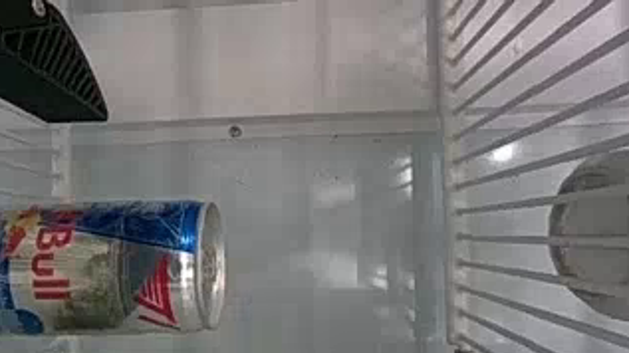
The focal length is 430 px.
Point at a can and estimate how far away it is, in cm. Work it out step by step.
Pixel: (70, 268)
Edge pixels: (63, 204), (66, 329)
Apparent span = √((66 - 63)² + (329 - 204)²) = 125 px
True span ≈ 4.7 cm
Distance from the camera = focal length · true span / apparent span = 430 · 4.7 / 125 = 16.2 cm
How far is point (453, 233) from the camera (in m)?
0.284
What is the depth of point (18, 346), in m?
0.308
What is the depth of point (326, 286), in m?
0.310
